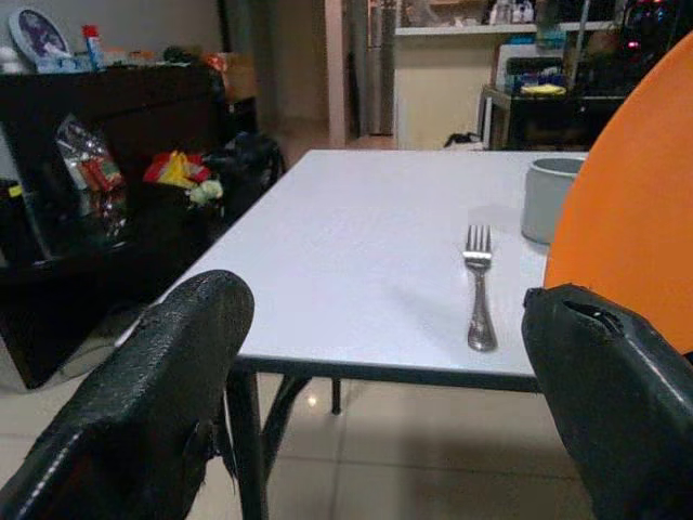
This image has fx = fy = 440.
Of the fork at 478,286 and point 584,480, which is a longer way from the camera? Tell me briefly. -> The fork at 478,286 is the more distant one.
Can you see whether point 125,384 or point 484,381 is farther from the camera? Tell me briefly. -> Point 484,381 is the more distant one.
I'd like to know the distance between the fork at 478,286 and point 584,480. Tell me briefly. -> Close to 329 millimeters.
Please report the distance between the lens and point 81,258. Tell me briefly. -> Roughly 1082 millimeters from the viewpoint.
